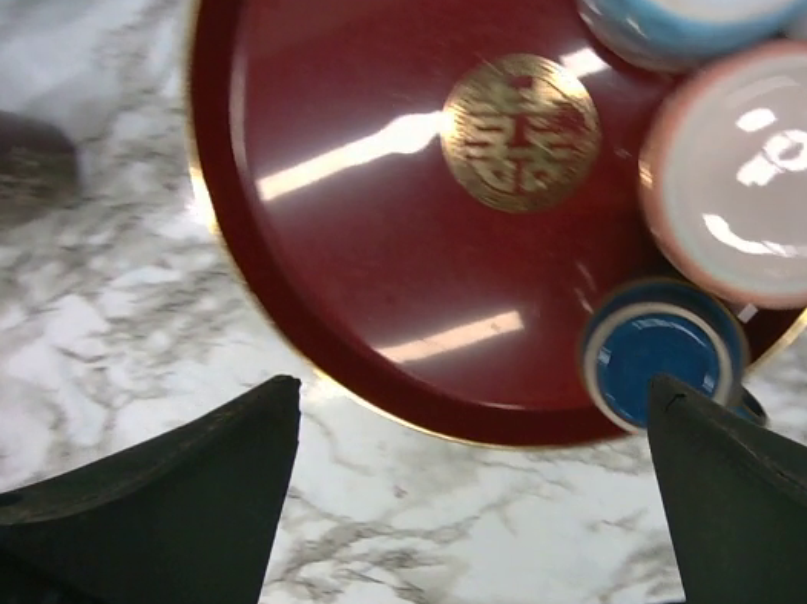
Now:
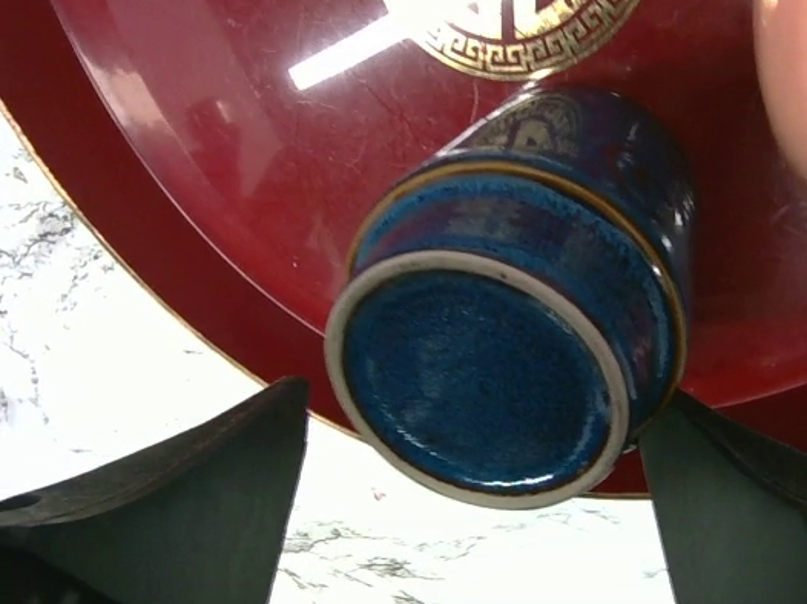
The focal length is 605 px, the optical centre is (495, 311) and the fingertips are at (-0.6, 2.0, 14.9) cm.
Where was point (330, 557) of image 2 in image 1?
[349, 559]
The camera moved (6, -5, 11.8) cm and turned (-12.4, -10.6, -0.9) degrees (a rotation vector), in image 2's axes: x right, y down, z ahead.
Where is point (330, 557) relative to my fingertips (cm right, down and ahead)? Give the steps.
Same point in image 1: (349, 559)
Lens distortion: small
Corrected for the turn = (349, 559) rotated by (12.4, 10.6, 0.9) degrees = (467, 411)
Parallax in y = 411 - 557 = -146 px
Pixels from centre = 411 - 311 = 100 px
Depth = (focal length * move down - pixels from centre * move ahead) / parallax = (605 * (-5) - 100 * 11.8) / (-146) = (-3025 - 1180) / (-146) = -4205 / (-146) = 28.8 cm
Right of the camera = (x - centre x) * depth / focal length = (330 - 495) * 28.8 / 605 = -7.9 cm
Down from the camera = (y - centre y) * depth / focal length = (557 - 311) * 28.8 / 605 = 11.7 cm
Offset = (right, down, depth) - fingertips = (-7.9, 11.7, 28.8) - (-0.6, 2.0, 14.9) = (-7.3, 9.7, 13.9) cm
Is that point where the fingertips would close? no
